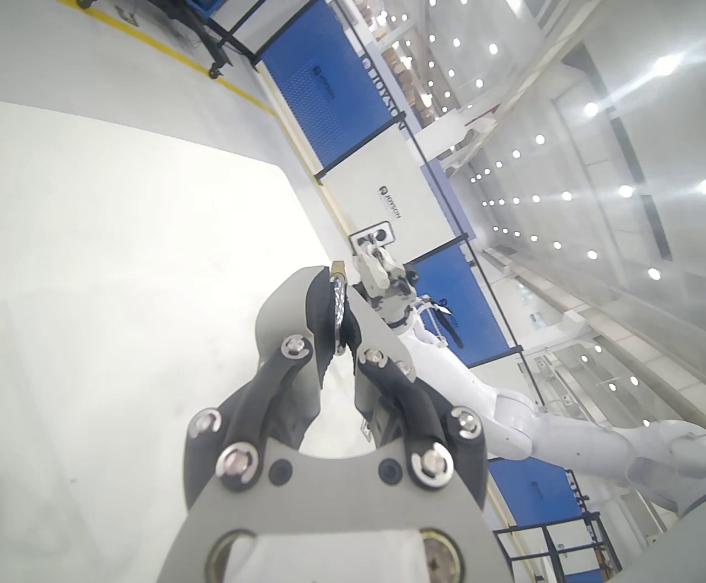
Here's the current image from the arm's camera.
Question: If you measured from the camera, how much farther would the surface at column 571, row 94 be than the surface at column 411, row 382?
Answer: About 10.8ft

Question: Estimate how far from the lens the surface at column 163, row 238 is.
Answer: About 1.0ft

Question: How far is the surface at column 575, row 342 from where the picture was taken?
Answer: About 15.2ft

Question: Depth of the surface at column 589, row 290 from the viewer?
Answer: About 15.9ft

